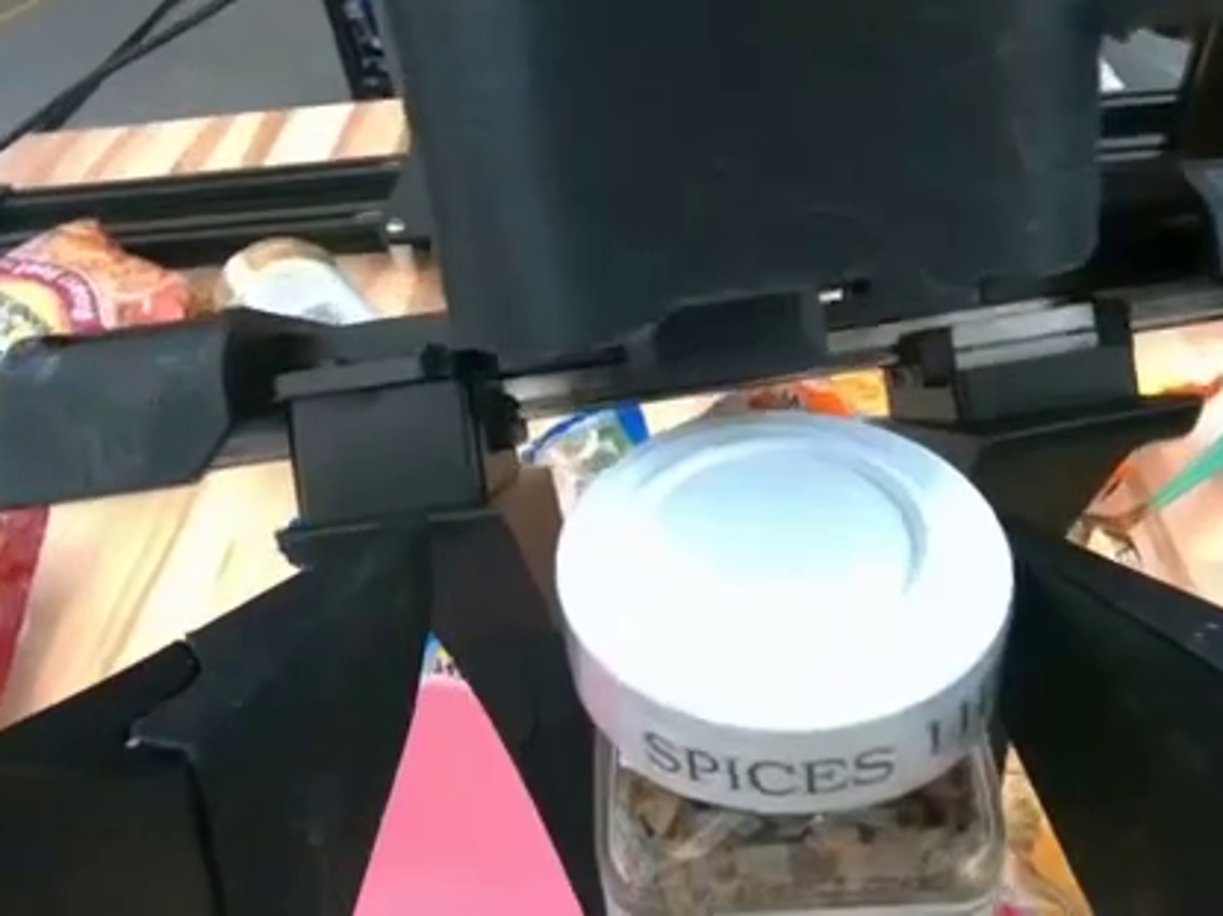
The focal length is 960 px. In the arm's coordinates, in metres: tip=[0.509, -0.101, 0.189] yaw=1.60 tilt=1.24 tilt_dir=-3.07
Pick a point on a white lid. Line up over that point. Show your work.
White lid: at (782, 558)
Going straight down, the gripper lands at: (713, 560)
Offset right in the image: about 0.007 m
Offset up in the image: about -0.013 m
Image right, in the arm's axes = (cos(yaw), sin(yaw)) = (cos(1.60), sin(1.60)) = (-0.029, 1.000)
Image up, in the arm's axes = (-sin(yaw), cos(yaw)) = (-1.000, -0.029)
Move = offset right * image right + offset up * image up = 0.007 * (-0.029, 1.000) + (-0.013) * (-1.000, -0.029) = (0.013, 0.007) m
New position = tip + move = (0.509, -0.101) + (0.013, 0.007) = (0.522, -0.094) m
Distance to move = sqrt(0.013^2 + 0.007^2) = 0.015 m
Lined up before moving (within 0.02 m)? 0.015 < 0.02, so yes
